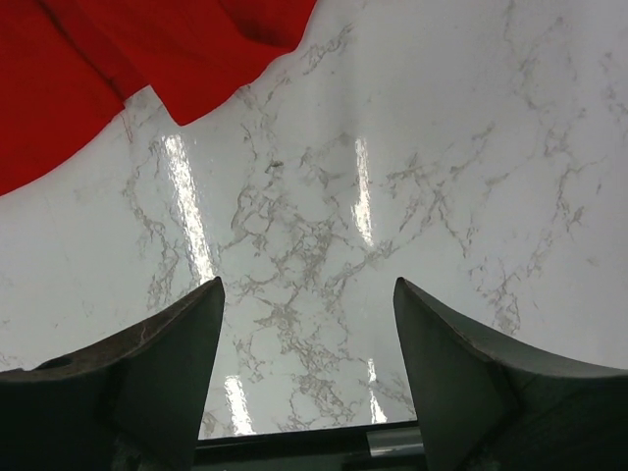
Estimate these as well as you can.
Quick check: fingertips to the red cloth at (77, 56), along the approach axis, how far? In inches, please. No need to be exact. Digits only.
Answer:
6
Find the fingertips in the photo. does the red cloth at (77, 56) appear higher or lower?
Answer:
higher
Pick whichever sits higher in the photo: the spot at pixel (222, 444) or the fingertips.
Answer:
the fingertips
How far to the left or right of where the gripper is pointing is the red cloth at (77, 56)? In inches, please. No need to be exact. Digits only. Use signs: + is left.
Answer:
5
